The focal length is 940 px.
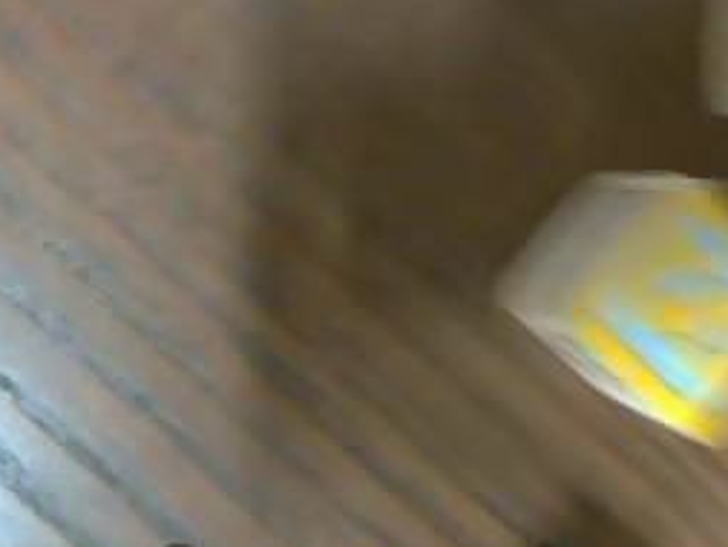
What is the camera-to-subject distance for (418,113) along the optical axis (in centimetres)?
16.2

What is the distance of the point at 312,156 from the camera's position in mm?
159

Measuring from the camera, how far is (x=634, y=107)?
17.0cm

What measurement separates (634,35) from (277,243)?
0.243ft

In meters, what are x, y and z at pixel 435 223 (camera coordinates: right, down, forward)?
(0.013, -0.009, 0.165)

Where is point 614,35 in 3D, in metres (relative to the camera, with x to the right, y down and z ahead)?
(0.045, -0.042, 0.168)

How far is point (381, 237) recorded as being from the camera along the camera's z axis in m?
0.16

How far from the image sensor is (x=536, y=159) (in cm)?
16.7

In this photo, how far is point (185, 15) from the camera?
15.3 cm

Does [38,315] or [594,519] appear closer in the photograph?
[38,315]

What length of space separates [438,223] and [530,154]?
0.02m

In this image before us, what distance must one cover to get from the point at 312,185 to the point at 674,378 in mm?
66

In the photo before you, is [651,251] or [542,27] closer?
[651,251]

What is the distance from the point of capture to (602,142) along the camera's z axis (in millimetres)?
169

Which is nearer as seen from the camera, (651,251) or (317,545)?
(651,251)

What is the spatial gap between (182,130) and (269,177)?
0.02m

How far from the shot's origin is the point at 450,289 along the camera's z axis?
0.546 ft

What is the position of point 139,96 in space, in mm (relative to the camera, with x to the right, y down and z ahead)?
(-37, -29, 153)

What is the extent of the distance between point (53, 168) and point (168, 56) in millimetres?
26

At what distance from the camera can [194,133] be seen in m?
0.15
